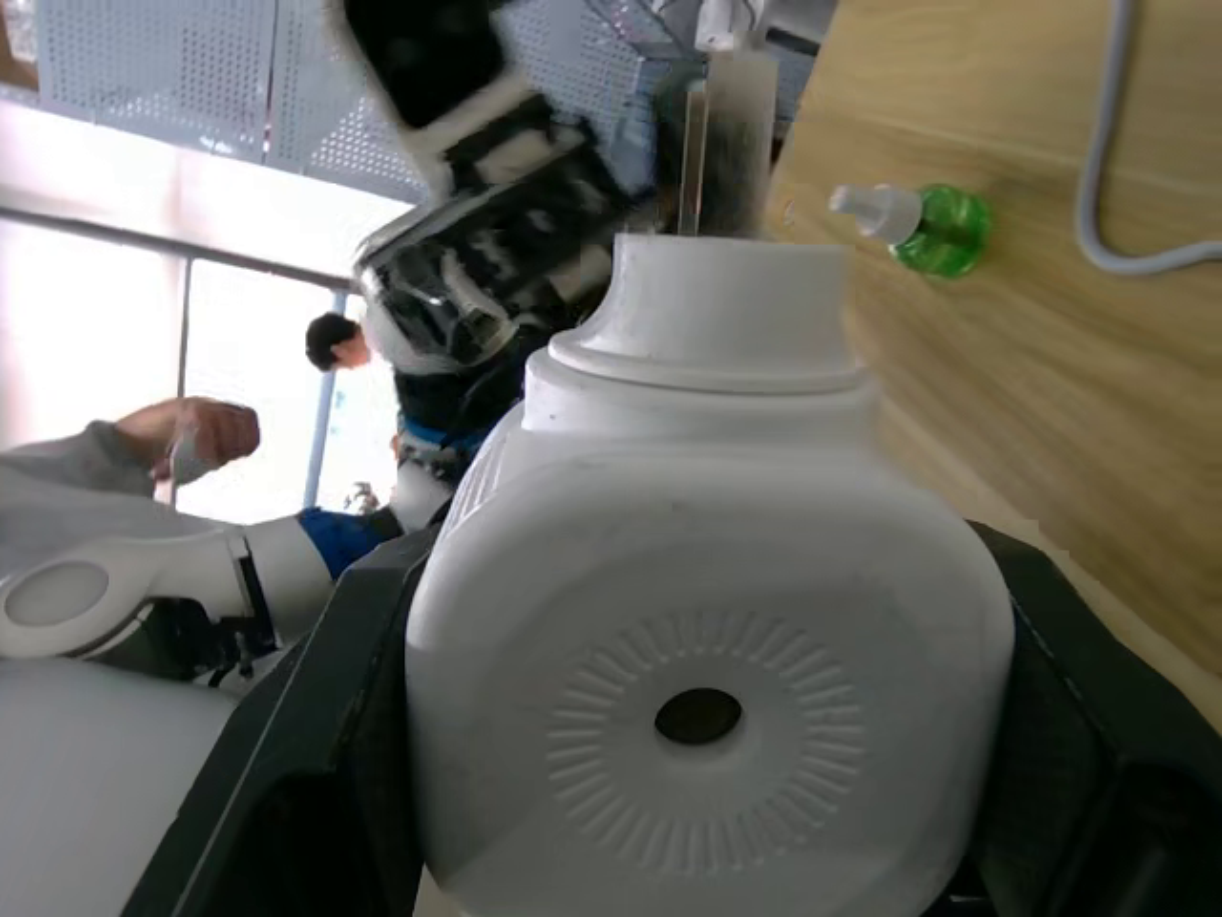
how long is the thing, the white cap @ column 884, row 209
Answer: 46 millimetres
Measure the width of the white cap @ column 884, row 209 from the image.
Answer: 26 millimetres
What's the 3D distance the green bottle @ column 936, row 228 to the white cap @ column 884, row 209?
Answer: 30 millimetres
